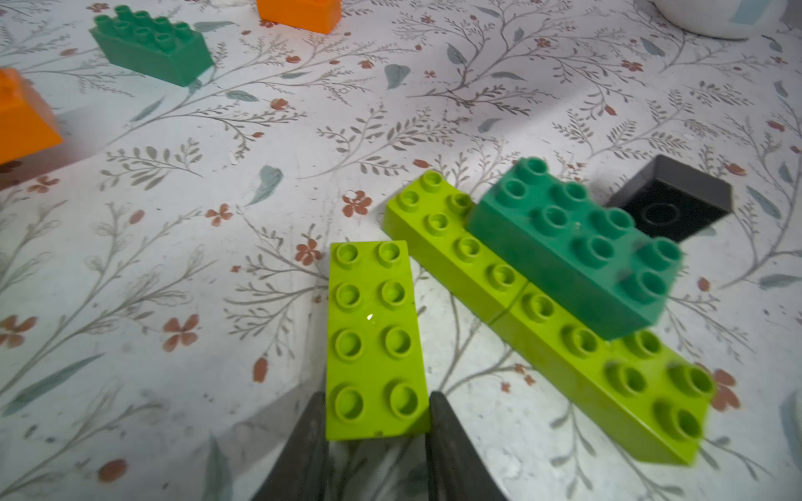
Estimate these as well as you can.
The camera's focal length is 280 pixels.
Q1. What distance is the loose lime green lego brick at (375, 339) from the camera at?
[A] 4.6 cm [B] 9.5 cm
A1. B

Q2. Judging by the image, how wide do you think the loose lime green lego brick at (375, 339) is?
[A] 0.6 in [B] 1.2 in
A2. B

